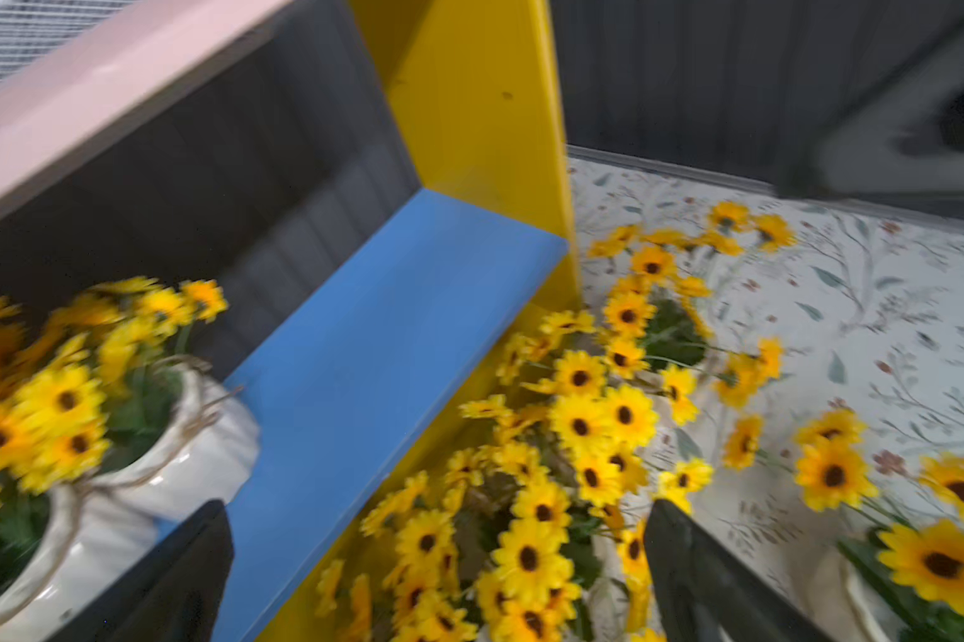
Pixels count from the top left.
**sideways offset the bloom located at 832,471 vs gripper
(Unit: m)**
right by 0.215

**Distance between end-effector fingertips and the sunflower pot located at 198,465? (Unit: m) Number only.**
0.269

**Robot, how far forward along the approach axis is the blue board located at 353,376 from your fingertips? (Unit: m) Number only.**
0.225

**I need to center on the blue board. Shift left or right?**
left

**What's the remaining forward stroke to the bloom located at 832,471? (Unit: m) Number only.**
0.098

